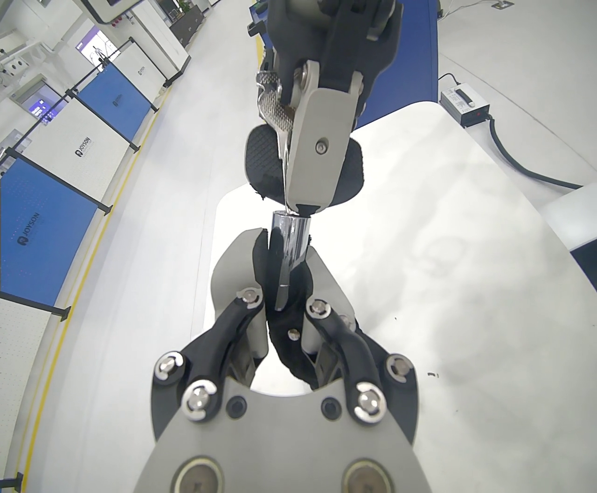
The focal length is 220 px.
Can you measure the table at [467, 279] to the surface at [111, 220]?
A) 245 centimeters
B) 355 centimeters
B

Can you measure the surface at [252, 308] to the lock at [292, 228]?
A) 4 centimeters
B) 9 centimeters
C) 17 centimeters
A

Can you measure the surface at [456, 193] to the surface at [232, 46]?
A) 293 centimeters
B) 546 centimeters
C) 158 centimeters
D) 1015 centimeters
B

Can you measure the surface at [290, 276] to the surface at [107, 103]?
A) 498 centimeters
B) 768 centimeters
A

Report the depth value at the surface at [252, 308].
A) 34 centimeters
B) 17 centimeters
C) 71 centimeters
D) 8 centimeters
D

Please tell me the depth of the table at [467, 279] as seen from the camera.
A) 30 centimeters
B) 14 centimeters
A

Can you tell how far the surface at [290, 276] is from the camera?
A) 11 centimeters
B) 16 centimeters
A

